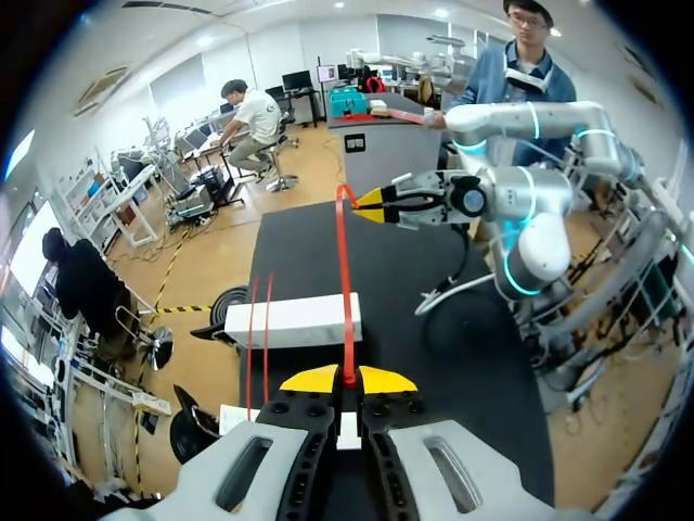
<question>What depth does the camera see point (437, 149) at, in millimeters? Digits only.</question>
<answer>1609</answer>
<question>What depth does the camera see the white box at (284, 321) at, in millimeters? Digits only.</question>
<answer>413</answer>
<question>What depth does the camera see the table at (435, 326) at, in millimeters? Digits only.</question>
<answer>499</answer>
